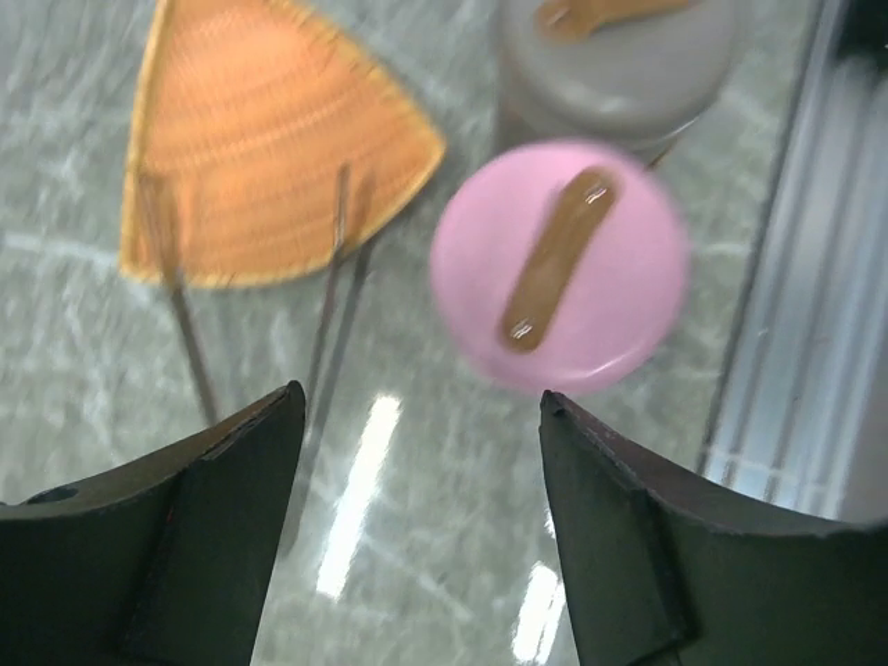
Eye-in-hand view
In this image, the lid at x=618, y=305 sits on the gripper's right.
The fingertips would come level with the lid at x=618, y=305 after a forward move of 6.8 cm.
